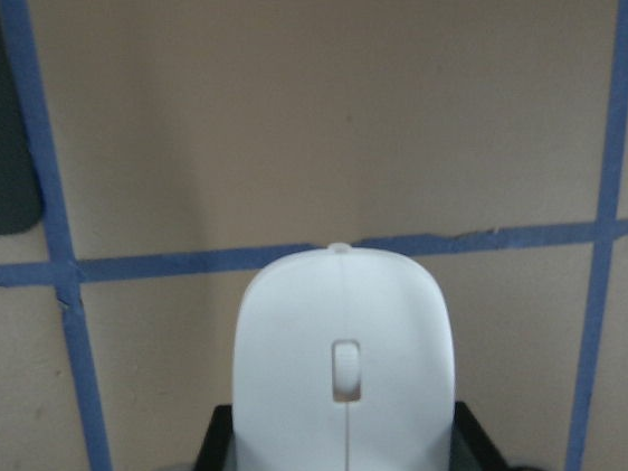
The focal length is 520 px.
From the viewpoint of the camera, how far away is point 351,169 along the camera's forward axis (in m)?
0.219

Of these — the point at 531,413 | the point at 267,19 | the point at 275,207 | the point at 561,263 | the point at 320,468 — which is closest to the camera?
the point at 320,468

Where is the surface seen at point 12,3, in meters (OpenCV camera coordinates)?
(-0.108, -0.083, 0.184)

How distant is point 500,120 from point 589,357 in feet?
0.429

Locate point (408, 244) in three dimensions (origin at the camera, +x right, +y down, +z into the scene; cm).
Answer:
(4.2, 0.4, 23.2)

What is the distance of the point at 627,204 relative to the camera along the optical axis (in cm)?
24.2

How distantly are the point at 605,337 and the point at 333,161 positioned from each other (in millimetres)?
164

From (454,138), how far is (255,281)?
12.4 centimetres

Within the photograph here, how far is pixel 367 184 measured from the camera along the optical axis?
0.222m

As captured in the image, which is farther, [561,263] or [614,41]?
[561,263]

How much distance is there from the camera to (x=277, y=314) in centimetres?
13.4

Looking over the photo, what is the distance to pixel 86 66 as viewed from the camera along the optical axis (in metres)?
0.193

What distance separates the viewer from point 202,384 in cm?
23.6

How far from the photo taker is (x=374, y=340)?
5.33 inches

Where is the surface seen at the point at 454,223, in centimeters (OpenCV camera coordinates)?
(6.2, -0.5, 23.2)

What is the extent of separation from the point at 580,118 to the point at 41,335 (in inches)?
9.82

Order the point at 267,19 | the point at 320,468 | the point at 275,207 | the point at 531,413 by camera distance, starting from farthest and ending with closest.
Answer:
the point at 531,413
the point at 275,207
the point at 267,19
the point at 320,468

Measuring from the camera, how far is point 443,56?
0.212 m

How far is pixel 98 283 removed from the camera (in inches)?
8.53

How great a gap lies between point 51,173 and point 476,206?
178mm

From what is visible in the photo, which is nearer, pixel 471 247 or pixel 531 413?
pixel 471 247

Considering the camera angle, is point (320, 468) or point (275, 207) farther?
point (275, 207)

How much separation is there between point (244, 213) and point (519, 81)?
0.127 meters
